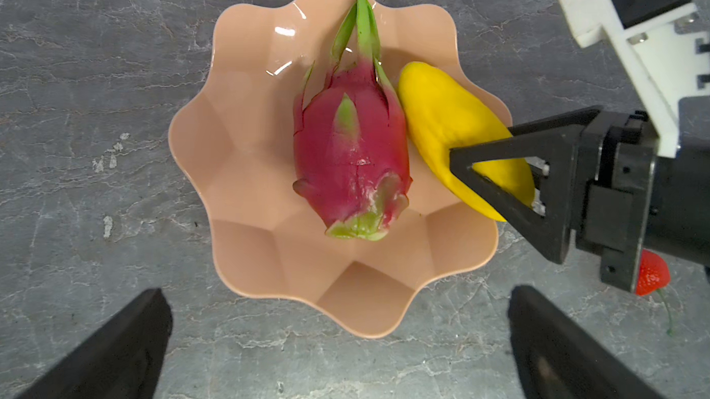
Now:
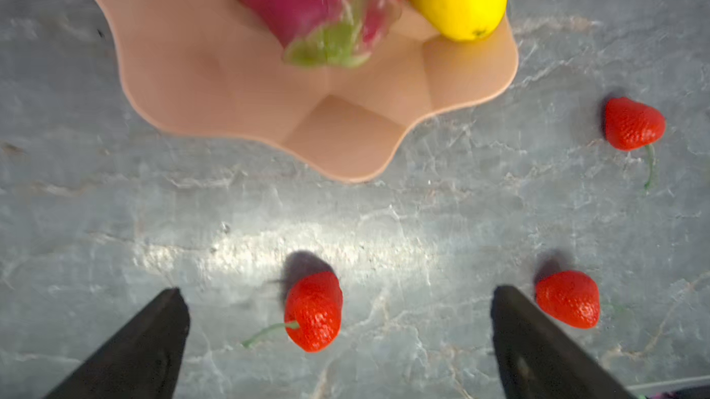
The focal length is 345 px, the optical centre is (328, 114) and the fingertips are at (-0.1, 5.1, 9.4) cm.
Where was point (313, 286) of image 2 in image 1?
out of view
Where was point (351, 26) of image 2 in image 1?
[375, 215]
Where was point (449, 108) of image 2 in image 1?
[448, 273]
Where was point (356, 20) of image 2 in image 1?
[378, 211]
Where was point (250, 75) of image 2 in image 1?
[299, 250]
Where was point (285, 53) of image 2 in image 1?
[327, 231]
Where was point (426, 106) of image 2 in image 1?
[430, 271]
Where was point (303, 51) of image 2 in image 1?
[340, 230]
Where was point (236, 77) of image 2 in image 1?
[286, 249]
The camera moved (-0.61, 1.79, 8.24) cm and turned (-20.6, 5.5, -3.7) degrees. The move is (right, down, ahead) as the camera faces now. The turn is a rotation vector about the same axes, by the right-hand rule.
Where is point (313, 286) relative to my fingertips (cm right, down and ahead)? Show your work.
Same point in image 1: out of view, so can't triangulate
Estimated depth ≈ 21.6 cm
Right of the camera ≈ -0.9 cm
Down from the camera ≈ 10.1 cm
From the fingertips = (right, down, depth) − fingertips = (-0.9, 10.1, 21.6) − (-0.1, 5.1, 9.4) = (-0.8, 5.0, 12.2) cm
Between the fingers? no
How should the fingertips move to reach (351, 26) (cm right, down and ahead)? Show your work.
Same point in image 1: (375, 215)
Lens distortion: small, but non-square pixels can throw off triangulation
Estimated depth ≈ 14.8 cm
Right of the camera ≈ 1.0 cm
Down from the camera ≈ -3.5 cm
From the fingertips = (right, down, depth) − fingertips = (1.0, -3.5, 14.8) − (-0.1, 5.1, 9.4) = (1.1, -8.6, 5.4) cm
Between the fingers? no
